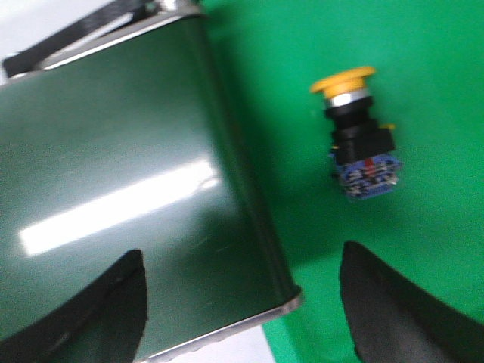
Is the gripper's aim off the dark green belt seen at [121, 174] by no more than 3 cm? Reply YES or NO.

NO.

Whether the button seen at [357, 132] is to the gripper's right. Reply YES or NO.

YES.

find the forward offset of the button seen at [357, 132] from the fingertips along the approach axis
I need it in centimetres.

11.7

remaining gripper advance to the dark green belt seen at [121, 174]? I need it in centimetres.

7.7

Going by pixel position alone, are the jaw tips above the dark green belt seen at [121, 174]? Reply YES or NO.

NO.

